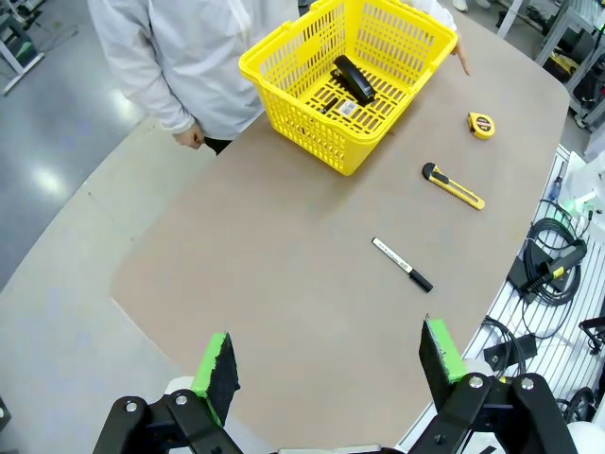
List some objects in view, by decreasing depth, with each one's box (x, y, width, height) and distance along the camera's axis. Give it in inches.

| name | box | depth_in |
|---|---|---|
| coiled black cable | [522, 200, 66, 140] | 29.7 |
| yellow tape measure | [468, 113, 27, 27] | 26.0 |
| yellow utility knife | [422, 163, 63, 47] | 25.0 |

